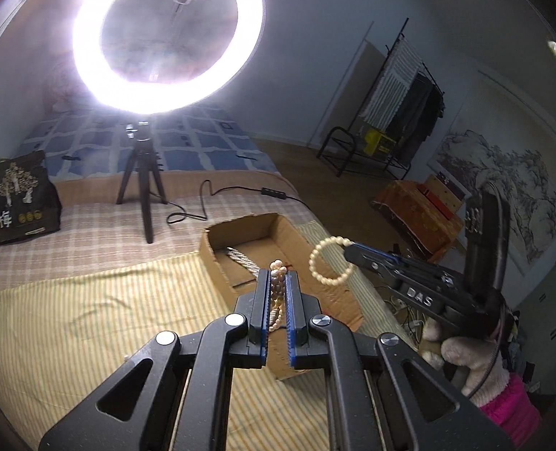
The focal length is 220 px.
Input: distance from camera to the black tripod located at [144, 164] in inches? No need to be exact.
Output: Maybe 12 inches.
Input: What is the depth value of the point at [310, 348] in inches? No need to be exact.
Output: Close to 3 inches.
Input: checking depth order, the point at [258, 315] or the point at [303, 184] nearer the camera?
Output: The point at [258, 315], it seems.
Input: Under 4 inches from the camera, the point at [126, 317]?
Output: no
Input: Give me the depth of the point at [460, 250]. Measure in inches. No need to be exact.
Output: The depth is 81 inches.
